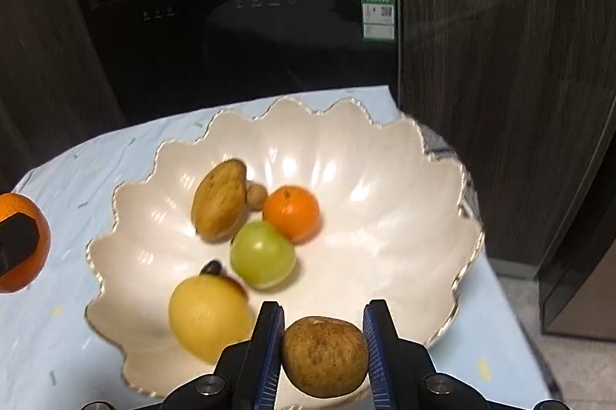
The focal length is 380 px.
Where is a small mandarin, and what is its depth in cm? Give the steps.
Position in the image: (293, 213)
Edge pixels: (272, 192), (318, 232)
Size in pixels = √((318 − 272)² + (232 − 192)²) = 61 px
Physical size ≈ 4.9 cm
Distance = focal length × physical size / size in pixels = 380 × 4.9 / 61 = 30.5 cm
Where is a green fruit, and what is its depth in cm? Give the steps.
Position in the image: (263, 253)
Edge pixels: (238, 233), (286, 282)
Size in pixels = √((286 − 238)² + (282 − 233)²) = 69 px
Physical size ≈ 4.9 cm
Distance = focal length × physical size / size in pixels = 380 × 4.9 / 69 = 27.0 cm
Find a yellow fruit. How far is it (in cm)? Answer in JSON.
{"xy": [208, 316], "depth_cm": 22.2}
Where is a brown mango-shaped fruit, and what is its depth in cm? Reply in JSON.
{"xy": [218, 200], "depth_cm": 30.9}
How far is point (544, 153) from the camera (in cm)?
51.6
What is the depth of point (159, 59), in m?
0.609
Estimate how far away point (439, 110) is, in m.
0.531
